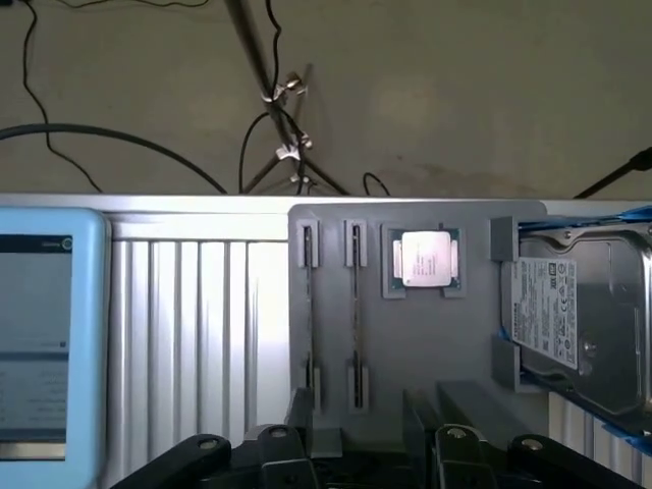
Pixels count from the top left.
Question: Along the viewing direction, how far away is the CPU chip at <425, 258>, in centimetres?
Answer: 30.5 cm

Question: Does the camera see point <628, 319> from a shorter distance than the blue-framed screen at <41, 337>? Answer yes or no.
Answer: Yes

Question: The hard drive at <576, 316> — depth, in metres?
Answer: 0.221 m

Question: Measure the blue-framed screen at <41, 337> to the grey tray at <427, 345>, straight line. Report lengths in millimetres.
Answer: 292 mm

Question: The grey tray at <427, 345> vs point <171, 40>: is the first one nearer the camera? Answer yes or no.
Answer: Yes

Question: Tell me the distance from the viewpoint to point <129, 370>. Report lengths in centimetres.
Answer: 32.4 cm

